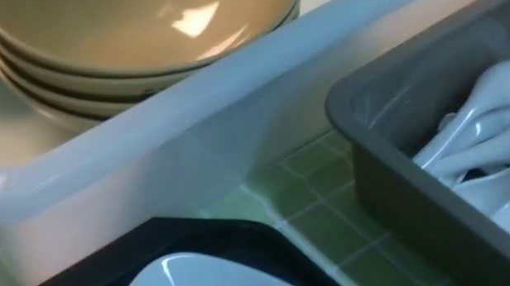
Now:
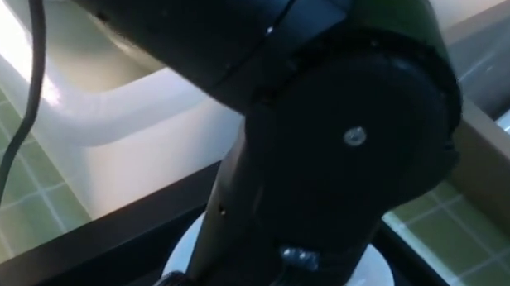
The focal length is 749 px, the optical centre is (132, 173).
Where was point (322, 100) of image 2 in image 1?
moved
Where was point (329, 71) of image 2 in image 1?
moved
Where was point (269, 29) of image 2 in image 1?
moved
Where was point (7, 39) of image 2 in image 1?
out of view
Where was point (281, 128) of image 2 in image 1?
moved
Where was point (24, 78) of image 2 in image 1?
out of view
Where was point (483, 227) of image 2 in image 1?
[416, 262]
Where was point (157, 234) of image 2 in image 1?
out of view
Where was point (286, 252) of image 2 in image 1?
moved
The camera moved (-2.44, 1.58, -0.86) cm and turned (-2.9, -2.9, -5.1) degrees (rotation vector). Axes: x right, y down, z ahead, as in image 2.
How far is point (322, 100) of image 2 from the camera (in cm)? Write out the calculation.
Same point in image 1: it moved, so can't triangulate
Depth by eye ≈ 22.2 cm
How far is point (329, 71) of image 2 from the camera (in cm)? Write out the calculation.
Same point in image 1: it moved, so can't triangulate
Depth by eye ≈ 21.6 cm
